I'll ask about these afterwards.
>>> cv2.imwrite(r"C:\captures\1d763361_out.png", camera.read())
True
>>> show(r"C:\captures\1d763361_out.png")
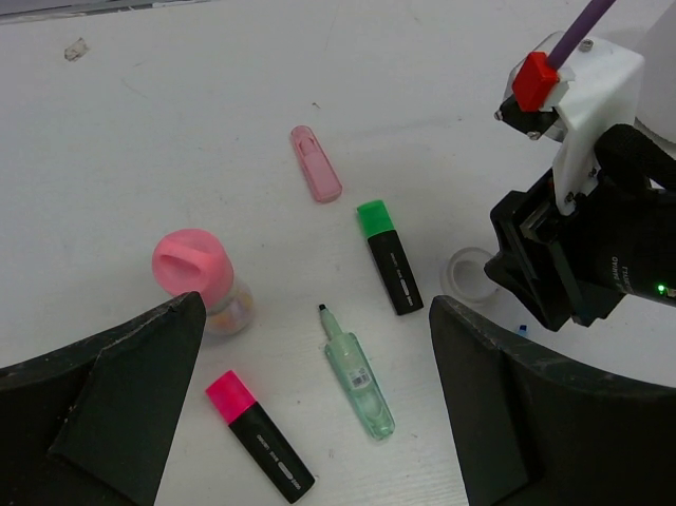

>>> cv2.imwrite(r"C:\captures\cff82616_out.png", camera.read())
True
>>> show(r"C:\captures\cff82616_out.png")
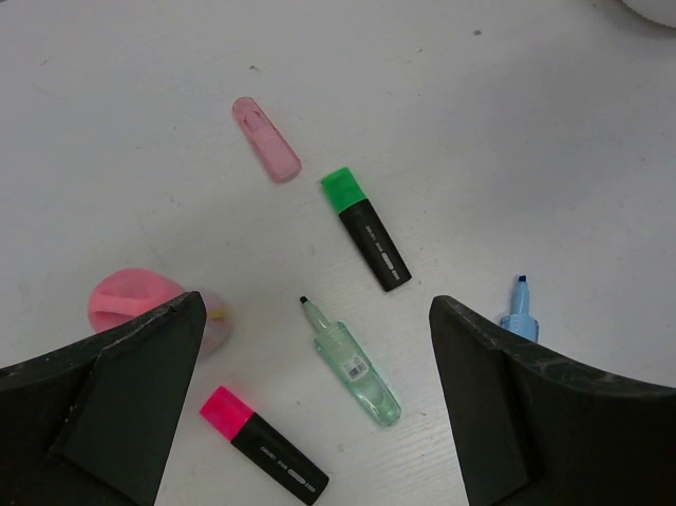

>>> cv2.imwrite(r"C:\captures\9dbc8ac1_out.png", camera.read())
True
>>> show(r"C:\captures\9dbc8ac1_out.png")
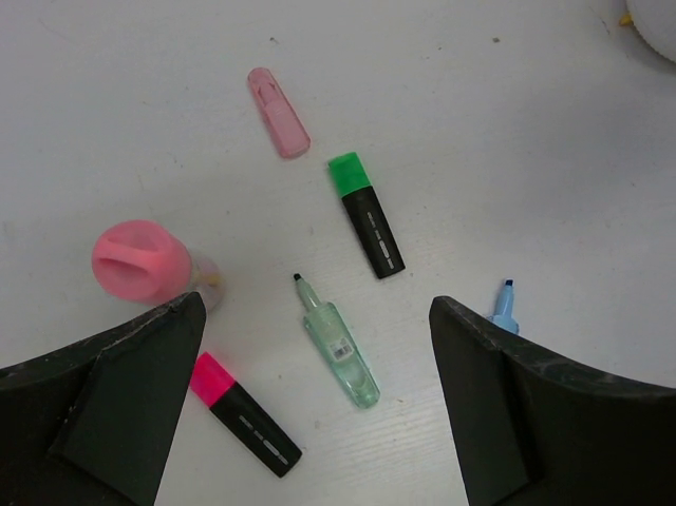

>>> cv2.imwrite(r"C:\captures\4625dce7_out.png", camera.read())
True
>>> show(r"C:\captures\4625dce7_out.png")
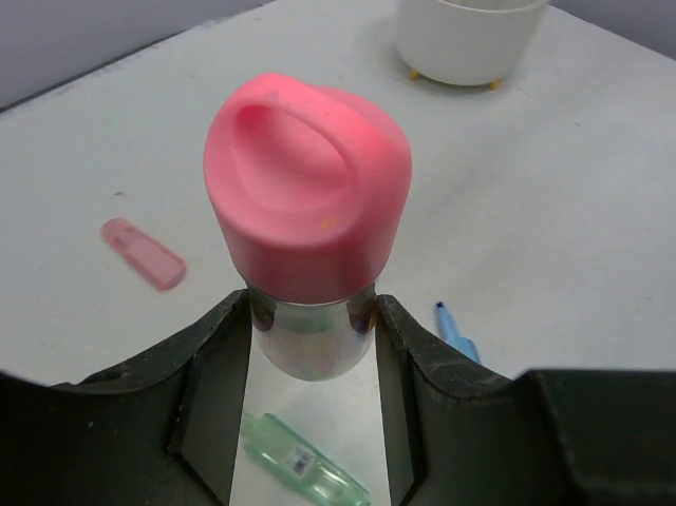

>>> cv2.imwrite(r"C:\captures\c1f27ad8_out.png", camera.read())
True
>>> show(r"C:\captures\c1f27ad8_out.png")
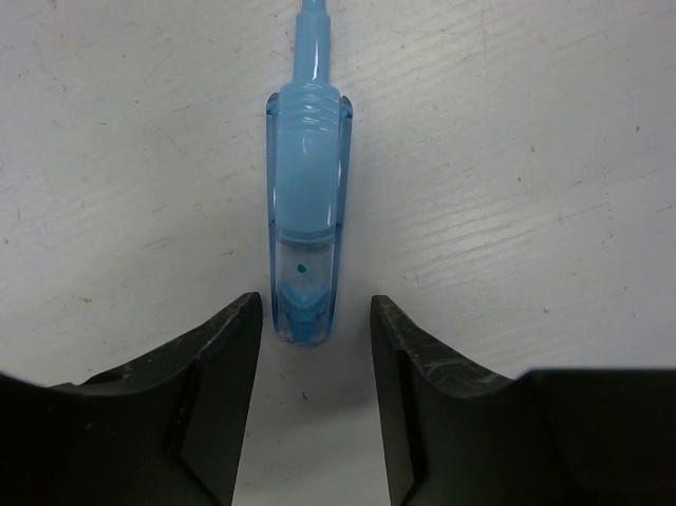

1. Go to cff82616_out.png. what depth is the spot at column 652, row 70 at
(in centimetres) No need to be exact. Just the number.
36
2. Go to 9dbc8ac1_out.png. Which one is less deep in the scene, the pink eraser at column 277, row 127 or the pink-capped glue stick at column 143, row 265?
pink-capped glue stick
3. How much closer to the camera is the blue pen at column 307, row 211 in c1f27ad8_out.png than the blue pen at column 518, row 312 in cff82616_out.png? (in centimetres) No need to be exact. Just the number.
18
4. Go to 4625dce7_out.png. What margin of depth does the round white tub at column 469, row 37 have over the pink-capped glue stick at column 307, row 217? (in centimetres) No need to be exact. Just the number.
32
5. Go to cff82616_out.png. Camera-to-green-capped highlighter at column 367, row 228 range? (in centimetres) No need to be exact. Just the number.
32
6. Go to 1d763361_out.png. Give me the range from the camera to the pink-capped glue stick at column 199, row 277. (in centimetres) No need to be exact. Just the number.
23
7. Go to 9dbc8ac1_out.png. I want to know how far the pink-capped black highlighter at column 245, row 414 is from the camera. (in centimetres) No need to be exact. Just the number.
30
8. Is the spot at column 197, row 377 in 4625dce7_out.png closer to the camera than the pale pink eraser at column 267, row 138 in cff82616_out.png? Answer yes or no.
yes
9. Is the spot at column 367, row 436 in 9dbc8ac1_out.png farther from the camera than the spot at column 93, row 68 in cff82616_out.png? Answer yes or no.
no
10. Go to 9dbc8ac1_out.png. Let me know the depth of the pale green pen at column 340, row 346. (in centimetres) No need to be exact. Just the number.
31
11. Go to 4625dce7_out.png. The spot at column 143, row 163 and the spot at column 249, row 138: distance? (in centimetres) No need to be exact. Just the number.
36
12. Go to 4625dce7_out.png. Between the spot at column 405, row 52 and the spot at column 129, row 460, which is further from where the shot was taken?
spot at column 405, row 52
